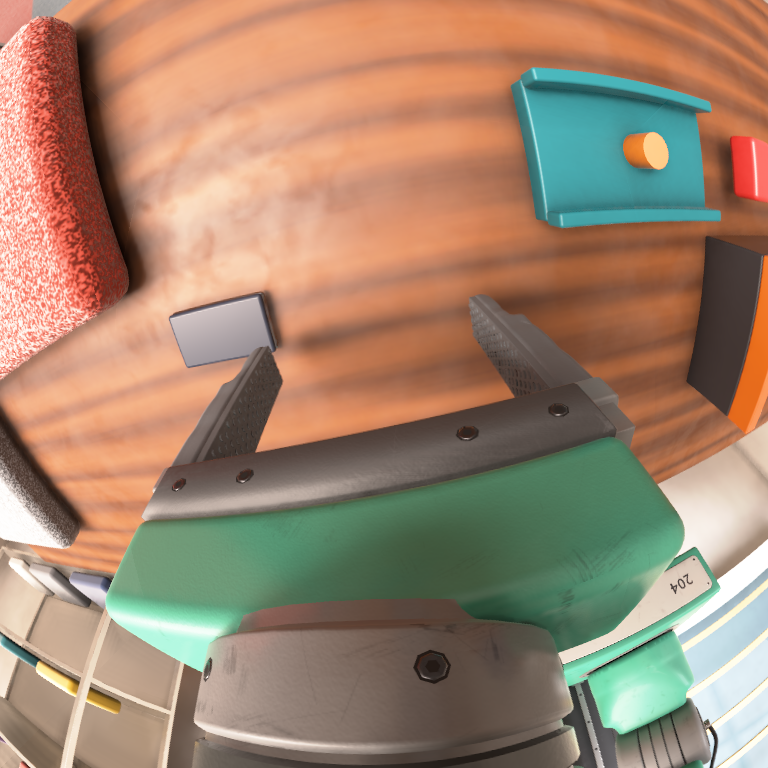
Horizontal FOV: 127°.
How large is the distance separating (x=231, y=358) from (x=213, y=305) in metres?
0.04

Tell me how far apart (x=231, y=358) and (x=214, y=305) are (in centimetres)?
3.7

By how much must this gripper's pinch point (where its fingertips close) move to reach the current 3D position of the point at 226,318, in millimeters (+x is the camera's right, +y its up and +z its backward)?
(-92, 17, -14)

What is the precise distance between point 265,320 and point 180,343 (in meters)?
0.07

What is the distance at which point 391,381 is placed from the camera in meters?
0.24

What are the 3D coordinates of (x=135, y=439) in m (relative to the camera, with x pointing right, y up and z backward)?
(-0.226, -0.050, -0.255)

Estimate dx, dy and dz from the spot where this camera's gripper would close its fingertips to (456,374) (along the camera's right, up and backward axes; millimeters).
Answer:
(58, -17, -56)

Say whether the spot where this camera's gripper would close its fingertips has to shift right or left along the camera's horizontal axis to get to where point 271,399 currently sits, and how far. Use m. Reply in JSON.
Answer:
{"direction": "left", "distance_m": 0.051}

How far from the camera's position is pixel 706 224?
7.07 inches

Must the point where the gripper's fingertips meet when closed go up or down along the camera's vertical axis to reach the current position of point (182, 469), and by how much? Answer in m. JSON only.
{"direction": "down", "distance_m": 0.047}

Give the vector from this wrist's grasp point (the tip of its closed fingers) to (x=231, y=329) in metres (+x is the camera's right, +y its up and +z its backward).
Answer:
(-0.090, 0.011, -0.018)

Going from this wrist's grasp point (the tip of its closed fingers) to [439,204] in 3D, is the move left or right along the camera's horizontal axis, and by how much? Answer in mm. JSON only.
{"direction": "right", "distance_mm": 39}

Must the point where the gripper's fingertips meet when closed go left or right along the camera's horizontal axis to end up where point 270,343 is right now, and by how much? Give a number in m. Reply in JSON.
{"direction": "left", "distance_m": 0.065}

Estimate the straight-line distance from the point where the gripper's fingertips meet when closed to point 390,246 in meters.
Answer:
0.06

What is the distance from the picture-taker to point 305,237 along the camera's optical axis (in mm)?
188

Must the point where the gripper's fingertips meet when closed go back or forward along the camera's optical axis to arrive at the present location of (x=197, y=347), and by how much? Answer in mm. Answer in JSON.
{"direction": "forward", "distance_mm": 22}

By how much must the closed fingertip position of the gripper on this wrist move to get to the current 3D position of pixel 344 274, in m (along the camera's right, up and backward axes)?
(-0.017, 0.042, -0.017)

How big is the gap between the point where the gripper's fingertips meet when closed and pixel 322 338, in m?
0.05

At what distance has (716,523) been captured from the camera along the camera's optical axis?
2.786ft

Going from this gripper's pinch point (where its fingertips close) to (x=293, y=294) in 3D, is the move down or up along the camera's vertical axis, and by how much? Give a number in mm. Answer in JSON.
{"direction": "up", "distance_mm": 32}
